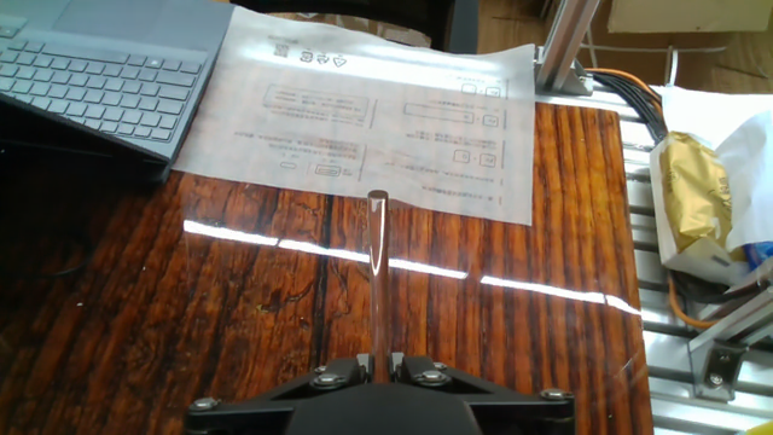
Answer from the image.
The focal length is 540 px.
What does the paper sheet at 344,114 measure lengthwise?
(1) 34.3 centimetres
(2) 24.0 centimetres
Answer: 1
Estimate the camera's range to the paper sheet at 344,114.
(1) 56.9 centimetres
(2) 40.0 centimetres
(3) 115.3 centimetres
(4) 81.0 centimetres
Answer: 1
